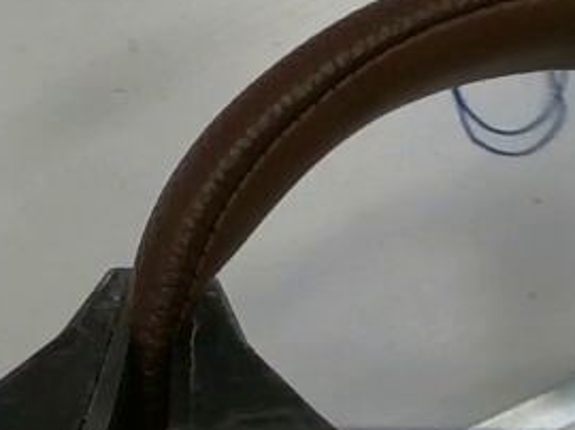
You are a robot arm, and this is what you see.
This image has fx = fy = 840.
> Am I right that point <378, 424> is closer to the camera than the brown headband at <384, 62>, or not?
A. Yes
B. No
B. No
